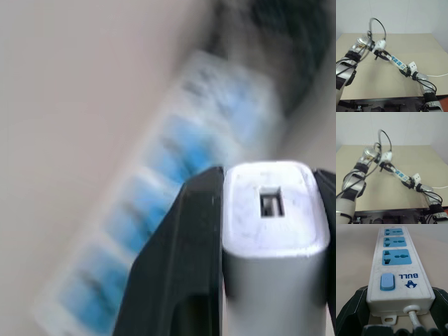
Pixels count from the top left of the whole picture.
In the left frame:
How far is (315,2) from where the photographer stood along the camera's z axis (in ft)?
0.705

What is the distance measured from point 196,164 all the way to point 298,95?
0.257 ft

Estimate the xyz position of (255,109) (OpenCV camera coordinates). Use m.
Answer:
(0.050, -0.034, 0.224)

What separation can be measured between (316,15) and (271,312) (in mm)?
192

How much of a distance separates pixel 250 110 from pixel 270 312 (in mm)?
159

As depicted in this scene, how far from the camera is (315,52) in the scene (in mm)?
226

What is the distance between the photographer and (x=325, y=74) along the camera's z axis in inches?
9.34

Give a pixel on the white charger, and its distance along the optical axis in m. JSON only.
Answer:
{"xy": [273, 241], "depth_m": 0.076}

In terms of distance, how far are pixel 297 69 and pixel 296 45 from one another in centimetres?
1.4

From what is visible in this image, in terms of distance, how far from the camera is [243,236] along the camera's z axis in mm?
78

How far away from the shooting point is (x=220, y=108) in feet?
0.744

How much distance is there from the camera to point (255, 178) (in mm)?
93

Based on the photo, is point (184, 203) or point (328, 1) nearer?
point (184, 203)

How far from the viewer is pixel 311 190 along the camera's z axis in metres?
0.087

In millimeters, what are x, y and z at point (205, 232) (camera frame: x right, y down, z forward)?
(7, 11, 71)

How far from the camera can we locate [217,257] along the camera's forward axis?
0.219 ft
